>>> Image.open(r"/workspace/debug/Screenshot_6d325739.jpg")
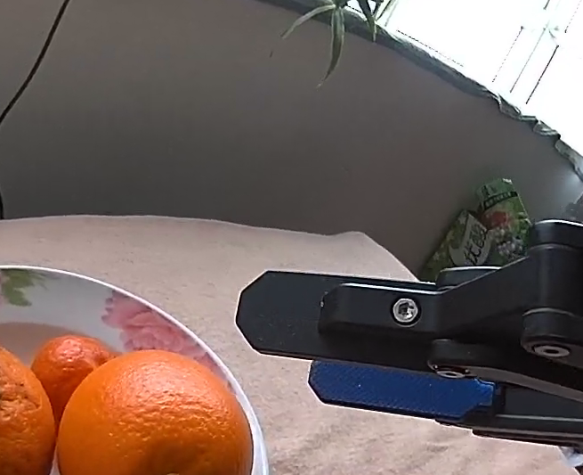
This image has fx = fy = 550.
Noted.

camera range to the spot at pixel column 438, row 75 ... 0.659 meters
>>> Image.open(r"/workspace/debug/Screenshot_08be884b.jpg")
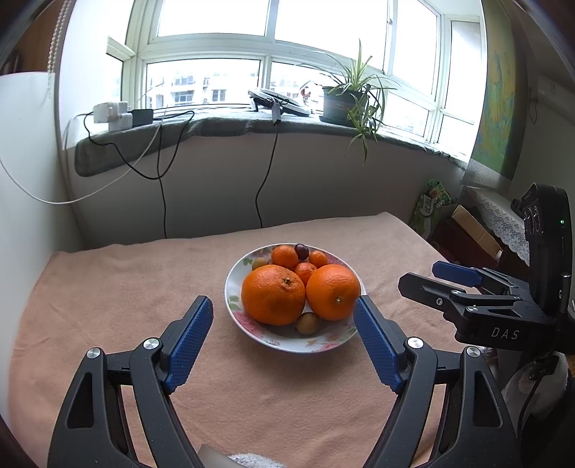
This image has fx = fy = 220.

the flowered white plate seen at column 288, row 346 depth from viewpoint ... 0.201 meters
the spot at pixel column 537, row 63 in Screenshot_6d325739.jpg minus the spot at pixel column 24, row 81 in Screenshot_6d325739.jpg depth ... 1.527 meters
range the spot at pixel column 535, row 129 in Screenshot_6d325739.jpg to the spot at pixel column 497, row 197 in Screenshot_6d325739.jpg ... 0.140 meters
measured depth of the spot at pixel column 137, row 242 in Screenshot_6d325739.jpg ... 0.347 meters
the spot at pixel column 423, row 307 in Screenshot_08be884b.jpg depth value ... 0.282 meters
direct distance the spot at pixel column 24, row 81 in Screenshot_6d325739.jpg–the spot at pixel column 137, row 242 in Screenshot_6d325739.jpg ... 0.180 meters
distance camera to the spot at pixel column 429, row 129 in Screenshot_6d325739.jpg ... 0.709 meters
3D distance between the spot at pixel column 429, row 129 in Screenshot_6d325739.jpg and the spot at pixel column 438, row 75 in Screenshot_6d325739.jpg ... 0.079 meters
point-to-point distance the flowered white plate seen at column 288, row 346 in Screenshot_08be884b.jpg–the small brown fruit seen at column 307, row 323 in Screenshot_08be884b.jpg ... 0.039 meters
